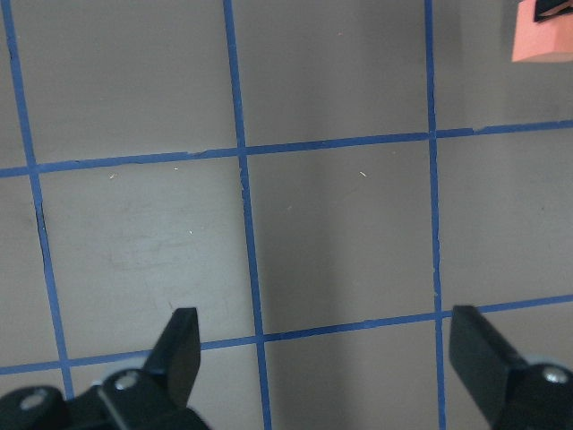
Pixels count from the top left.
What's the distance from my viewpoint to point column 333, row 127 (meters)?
0.509 m.
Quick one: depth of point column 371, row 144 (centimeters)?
51.7 cm.
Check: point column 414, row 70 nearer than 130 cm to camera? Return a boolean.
True
